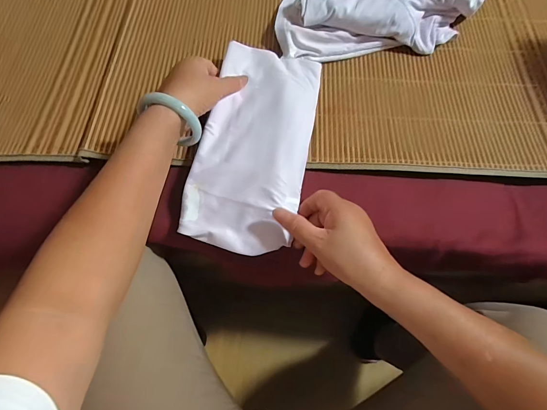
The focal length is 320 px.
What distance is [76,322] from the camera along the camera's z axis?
264 millimetres

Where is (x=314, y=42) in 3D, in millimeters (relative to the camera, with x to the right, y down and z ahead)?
(61, -240, 454)

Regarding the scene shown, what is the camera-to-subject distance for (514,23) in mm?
505

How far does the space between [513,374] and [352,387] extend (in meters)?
0.506

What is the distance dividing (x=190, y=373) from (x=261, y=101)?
0.364 meters

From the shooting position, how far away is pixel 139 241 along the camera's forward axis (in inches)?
12.93

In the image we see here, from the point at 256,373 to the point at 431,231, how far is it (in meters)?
0.546

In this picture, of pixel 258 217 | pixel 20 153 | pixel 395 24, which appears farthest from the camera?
pixel 395 24

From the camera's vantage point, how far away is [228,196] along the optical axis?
0.370 m

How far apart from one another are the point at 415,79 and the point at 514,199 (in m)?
0.211

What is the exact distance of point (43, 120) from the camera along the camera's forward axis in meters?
0.417

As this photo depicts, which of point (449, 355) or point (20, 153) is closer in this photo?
point (449, 355)

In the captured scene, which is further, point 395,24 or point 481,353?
point 395,24

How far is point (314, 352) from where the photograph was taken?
0.739 metres

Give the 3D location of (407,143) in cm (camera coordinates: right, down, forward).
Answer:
(17.6, -8.1, 41.3)

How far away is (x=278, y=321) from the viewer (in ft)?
2.544

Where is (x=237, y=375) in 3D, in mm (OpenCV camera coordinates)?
(-81, 382, 738)

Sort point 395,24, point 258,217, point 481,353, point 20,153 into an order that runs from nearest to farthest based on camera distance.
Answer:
1. point 481,353
2. point 258,217
3. point 20,153
4. point 395,24

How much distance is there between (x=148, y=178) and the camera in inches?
12.71

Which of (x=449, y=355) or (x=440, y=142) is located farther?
(x=440, y=142)

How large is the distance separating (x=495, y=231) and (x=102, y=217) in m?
0.445

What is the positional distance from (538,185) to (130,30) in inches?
24.17

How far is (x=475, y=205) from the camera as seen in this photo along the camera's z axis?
15.57 inches
